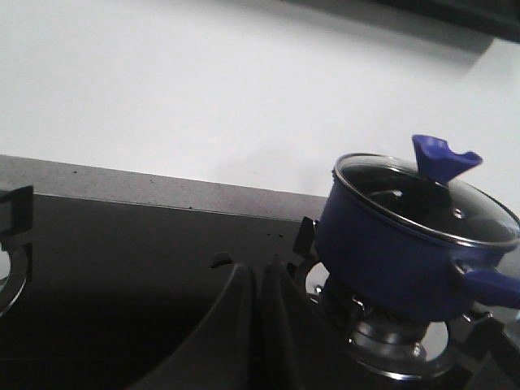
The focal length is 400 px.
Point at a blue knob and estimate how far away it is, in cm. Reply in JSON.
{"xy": [443, 157], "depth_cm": 33.2}
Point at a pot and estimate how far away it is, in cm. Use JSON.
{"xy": [398, 244], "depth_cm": 31.5}
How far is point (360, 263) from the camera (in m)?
0.34
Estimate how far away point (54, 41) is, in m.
0.48
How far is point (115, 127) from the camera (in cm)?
54.5
